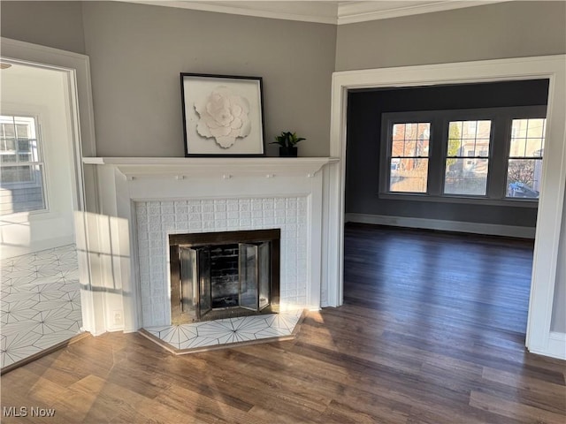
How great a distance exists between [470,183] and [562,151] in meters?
4.52

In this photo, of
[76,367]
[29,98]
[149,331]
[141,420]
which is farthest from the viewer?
[29,98]

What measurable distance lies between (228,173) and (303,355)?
60.4 inches

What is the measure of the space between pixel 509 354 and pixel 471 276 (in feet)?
5.98

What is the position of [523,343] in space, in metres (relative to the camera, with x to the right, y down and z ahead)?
(1.89, 1.03, 3.00)

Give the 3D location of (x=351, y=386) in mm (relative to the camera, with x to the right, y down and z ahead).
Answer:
(442, 1125, 2463)

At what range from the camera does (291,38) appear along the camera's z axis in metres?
3.26

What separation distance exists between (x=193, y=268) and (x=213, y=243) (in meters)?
0.27

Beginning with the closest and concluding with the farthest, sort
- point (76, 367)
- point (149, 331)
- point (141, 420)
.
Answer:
point (141, 420)
point (76, 367)
point (149, 331)

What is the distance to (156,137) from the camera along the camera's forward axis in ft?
10.0

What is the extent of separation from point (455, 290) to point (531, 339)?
4.09ft

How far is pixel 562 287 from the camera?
2801mm

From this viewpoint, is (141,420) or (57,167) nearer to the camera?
(141,420)

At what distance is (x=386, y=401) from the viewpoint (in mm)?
2316

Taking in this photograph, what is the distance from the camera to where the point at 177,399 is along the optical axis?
91.4 inches

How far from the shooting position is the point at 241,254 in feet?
11.1

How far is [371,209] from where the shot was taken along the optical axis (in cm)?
781

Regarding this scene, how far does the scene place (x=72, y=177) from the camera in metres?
2.91

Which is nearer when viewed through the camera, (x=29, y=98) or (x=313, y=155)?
(x=313, y=155)

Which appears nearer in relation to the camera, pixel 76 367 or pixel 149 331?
pixel 76 367

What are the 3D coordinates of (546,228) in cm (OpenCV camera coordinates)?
(191, 12, 276)

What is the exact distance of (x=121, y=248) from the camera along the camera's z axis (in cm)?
302

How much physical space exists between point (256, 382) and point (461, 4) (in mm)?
3103
